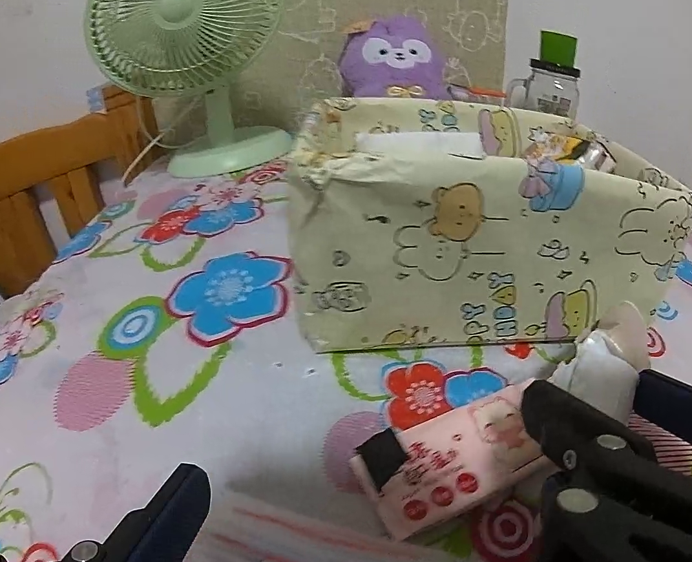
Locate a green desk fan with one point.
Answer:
[188,33]

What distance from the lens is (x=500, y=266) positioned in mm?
161

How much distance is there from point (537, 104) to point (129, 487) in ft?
1.929

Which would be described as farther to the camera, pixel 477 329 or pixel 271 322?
pixel 271 322

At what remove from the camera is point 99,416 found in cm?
17.0

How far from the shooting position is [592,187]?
138mm

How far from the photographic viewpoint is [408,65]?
0.464m

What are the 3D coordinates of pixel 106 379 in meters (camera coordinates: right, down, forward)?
(-0.137, 0.049, 0.192)

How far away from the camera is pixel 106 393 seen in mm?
183

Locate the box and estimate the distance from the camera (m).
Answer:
(485, 265), 0.161 m

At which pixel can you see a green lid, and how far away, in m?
[558,50], 0.414 m

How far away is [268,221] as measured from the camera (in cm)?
33.1

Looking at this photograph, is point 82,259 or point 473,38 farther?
point 473,38

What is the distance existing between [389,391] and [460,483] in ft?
0.192

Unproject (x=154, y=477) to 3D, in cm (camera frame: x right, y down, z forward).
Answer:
(-8.5, 8.1, 14.3)

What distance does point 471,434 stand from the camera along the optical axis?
0.470 ft

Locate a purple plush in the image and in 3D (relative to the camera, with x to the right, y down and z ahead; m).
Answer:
(401, 59), at (0.066, -0.298, 0.466)

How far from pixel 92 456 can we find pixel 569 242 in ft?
0.797

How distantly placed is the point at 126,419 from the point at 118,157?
1.820ft

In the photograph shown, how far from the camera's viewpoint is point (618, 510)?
0.146 ft
